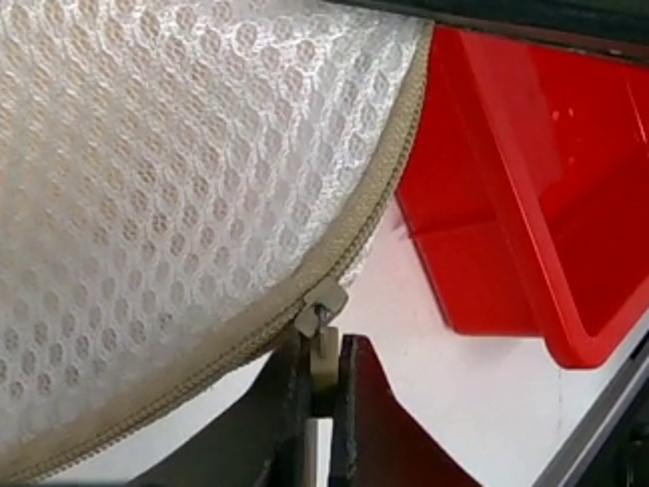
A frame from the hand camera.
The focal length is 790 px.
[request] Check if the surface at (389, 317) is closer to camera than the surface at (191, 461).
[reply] No
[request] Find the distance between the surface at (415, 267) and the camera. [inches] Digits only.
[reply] 14.6
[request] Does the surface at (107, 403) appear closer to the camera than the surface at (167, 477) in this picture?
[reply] No
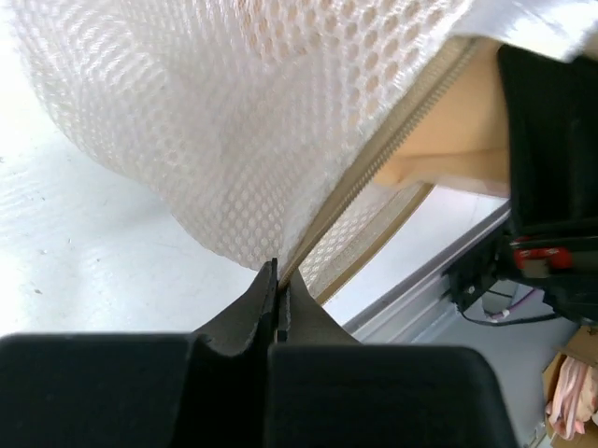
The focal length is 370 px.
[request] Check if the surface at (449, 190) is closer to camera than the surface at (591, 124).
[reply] No
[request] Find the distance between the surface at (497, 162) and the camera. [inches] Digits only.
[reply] 6.8
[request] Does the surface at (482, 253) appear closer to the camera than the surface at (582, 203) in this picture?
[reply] No
